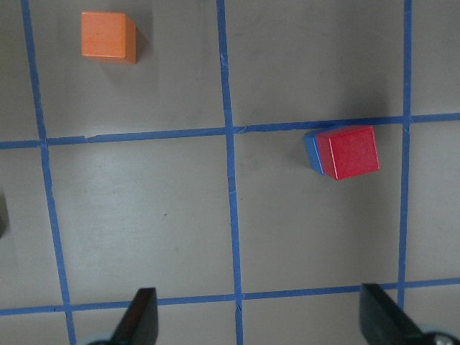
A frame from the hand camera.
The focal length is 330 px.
**Question:** left or right of the jaws: the orange block
**Answer:** The answer is left.

**Question:** How far vertically does the orange block sit from the gripper's forward line, in the gripper's own frame? Answer in centimetres. Round it.
**Answer:** I'd say 19 cm up.

**Question:** Looking down the gripper's axis, how far ahead of the tips is the orange block? Answer in centimetres. Round it.
**Answer:** Roughly 23 cm.

